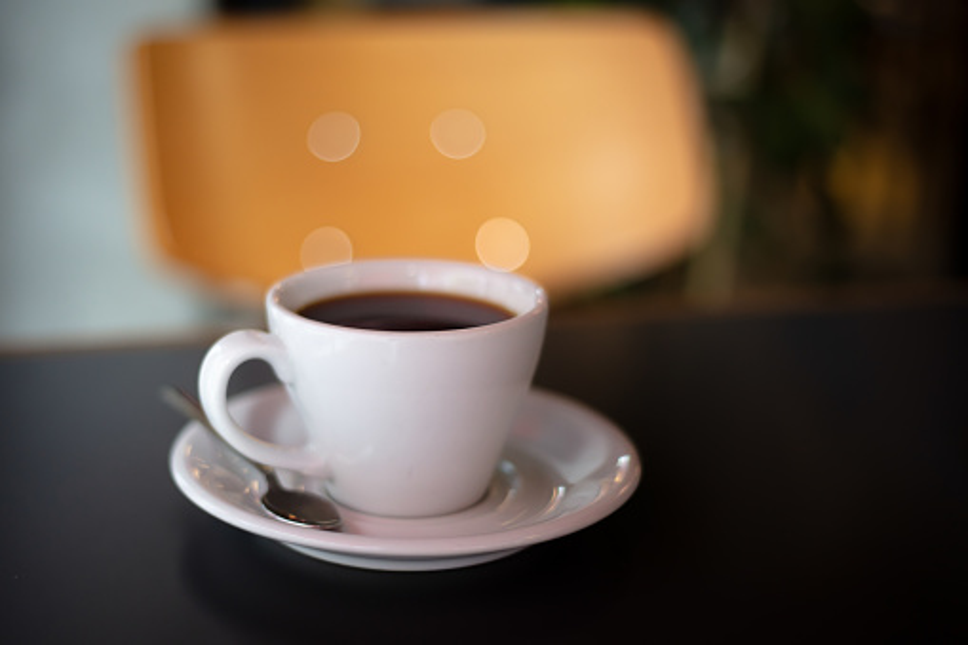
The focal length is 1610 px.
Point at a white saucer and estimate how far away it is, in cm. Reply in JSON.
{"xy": [504, 522], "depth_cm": 51.0}
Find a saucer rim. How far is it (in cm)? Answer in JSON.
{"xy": [421, 545], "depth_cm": 46.3}
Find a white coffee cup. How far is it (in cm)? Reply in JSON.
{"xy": [390, 385], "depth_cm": 49.5}
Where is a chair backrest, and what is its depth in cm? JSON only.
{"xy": [428, 143], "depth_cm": 114.6}
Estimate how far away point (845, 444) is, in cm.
59.7
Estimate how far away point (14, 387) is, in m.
0.630
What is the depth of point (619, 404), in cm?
63.7
